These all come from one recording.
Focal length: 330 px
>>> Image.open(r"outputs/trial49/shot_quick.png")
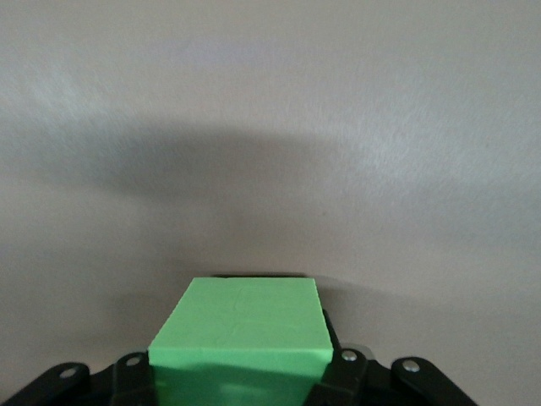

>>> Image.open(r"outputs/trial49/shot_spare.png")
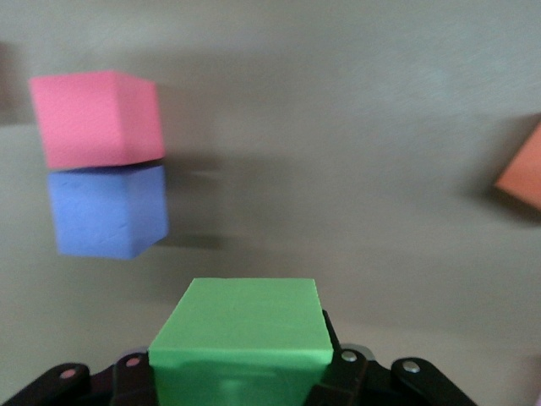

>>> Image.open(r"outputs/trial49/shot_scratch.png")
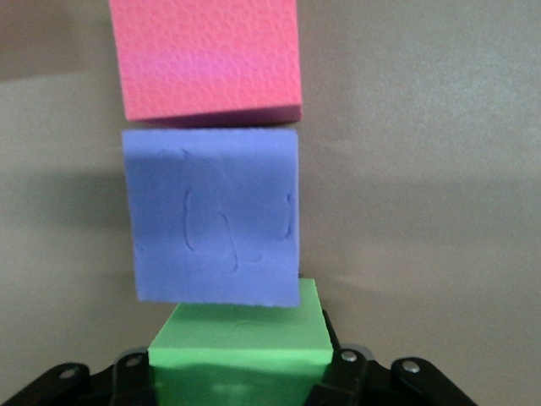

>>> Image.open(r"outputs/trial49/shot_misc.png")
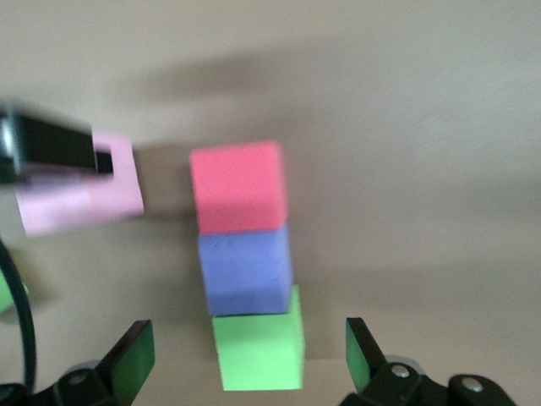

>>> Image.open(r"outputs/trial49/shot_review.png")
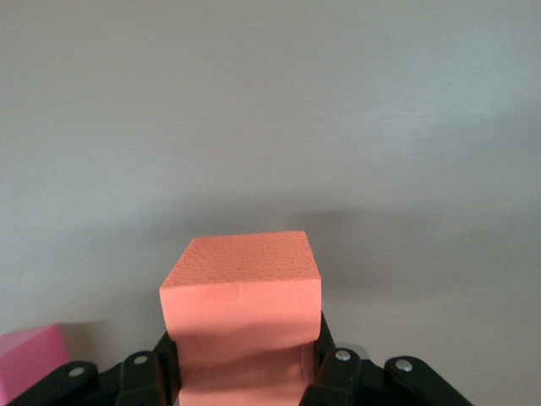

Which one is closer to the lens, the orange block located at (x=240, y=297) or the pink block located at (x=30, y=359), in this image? orange block
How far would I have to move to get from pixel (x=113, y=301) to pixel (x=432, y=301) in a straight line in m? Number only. 0.251
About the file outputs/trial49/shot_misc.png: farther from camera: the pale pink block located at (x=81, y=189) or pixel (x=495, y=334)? pixel (x=495, y=334)
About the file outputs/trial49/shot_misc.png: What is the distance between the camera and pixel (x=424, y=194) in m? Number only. 0.270
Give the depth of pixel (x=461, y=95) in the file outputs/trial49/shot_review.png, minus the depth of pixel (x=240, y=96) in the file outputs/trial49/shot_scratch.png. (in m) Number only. 0.112
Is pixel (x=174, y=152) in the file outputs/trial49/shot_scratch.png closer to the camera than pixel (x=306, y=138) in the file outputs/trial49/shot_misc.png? Yes.
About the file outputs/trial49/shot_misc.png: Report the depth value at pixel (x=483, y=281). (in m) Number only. 0.273
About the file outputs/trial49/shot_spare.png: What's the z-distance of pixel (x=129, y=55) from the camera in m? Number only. 0.253
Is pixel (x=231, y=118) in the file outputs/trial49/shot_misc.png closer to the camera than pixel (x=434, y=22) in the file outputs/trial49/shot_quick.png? No.
